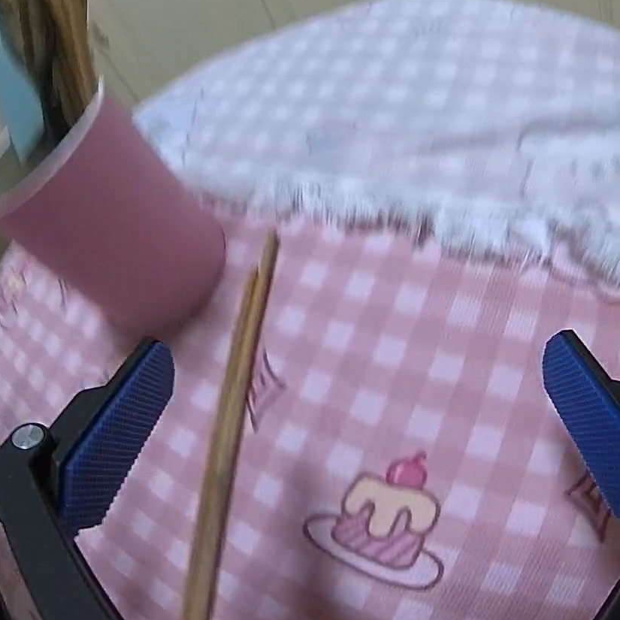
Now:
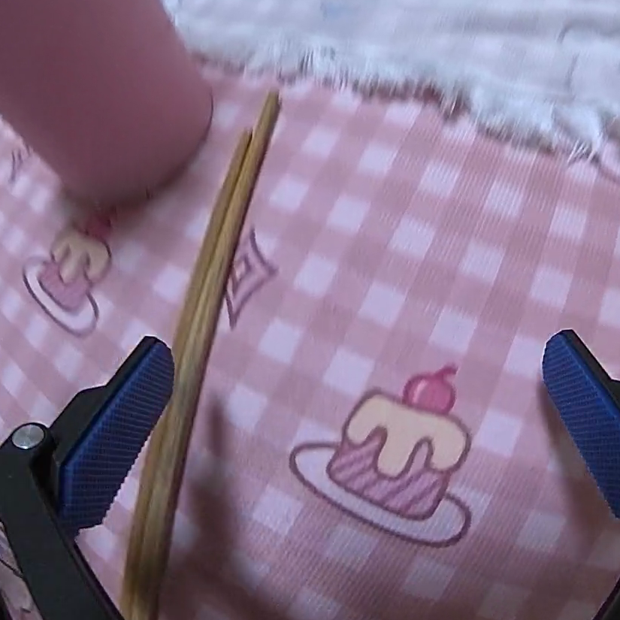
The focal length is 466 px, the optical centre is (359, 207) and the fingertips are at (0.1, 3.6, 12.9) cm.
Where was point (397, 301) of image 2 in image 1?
[380, 403]
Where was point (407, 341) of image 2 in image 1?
[388, 434]
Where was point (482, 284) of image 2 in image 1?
[446, 384]
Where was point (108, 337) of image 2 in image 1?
[159, 440]
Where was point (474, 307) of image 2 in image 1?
[440, 404]
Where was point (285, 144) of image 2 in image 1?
[286, 278]
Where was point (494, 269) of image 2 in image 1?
[456, 371]
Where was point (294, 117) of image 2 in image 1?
[291, 253]
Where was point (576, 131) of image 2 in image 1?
[527, 240]
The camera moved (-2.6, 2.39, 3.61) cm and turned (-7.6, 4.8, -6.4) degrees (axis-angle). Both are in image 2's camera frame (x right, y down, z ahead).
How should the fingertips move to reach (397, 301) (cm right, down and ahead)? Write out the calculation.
Match in image 1: (380, 403)
Lens distortion: large, but it has little effect on this depth
Without the rotation = (380, 403) rotated by (7.6, -4.8, 6.4) degrees = (323, 333)
Parallax in x = 323 - 397 = -74 px
Pixels from centre = 323 - 359 = -36 px
Depth = (focal length × move right - pixels from centre × move ahead) / parallax = (466 × (-2.6) - (-36) × 3.61) / (-74) = (-1211.6 - (-129.96)) / (-74) = -1081.64 / (-74) = 14.6 cm
Right of the camera = (x - centre x) × depth / focal length = (397 - 359) × 14.6 / 466 = 1.2 cm
Down from the camera = (y - centre y) × depth / focal length = (301 - 207) × 14.6 / 466 = 2.9 cm
Offset = (right, down, depth) - fingertips = (1.2, 2.9, 14.6) - (0.1, 3.6, 12.9) = (1.1, -0.7, 1.7) cm
Between the fingers? no
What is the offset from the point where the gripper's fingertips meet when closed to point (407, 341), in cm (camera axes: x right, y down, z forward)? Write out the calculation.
Match in image 1: (388, 434)
Lens distortion: large, but it has little effect on this depth
Without the rotation = (388, 434) rotated by (7.6, -4.8, 6.4) degrees = (328, 362)
Parallax in x = 328 - 407 = -79 px
Pixels from centre = 328 - 359 = -31 px
Depth = (focal length × move right - pixels from centre × move ahead) / parallax = (466 × (-2.6) - (-31) × 3.61) / (-79) = (-1211.6 - (-111.91)) / (-79) = -1099.69 / (-79) = 13.9 cm
Right of the camera ≈ 1.5 cm
Down from the camera ≈ 4.2 cm
Offset = (right, down, depth) - fingertips = (1.5, 4.2, 13.9) - (0.1, 3.6, 12.9) = (1.4, 0.6, 1.0) cm
Between the fingers? maybe
